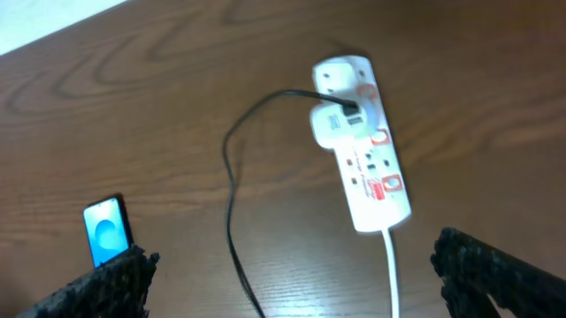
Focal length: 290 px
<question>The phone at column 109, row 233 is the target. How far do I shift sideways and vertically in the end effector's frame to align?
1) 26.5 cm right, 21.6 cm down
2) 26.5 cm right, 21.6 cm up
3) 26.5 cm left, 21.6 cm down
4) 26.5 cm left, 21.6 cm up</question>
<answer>3</answer>
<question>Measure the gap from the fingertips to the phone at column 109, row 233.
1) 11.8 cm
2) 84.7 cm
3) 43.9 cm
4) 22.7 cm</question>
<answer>3</answer>
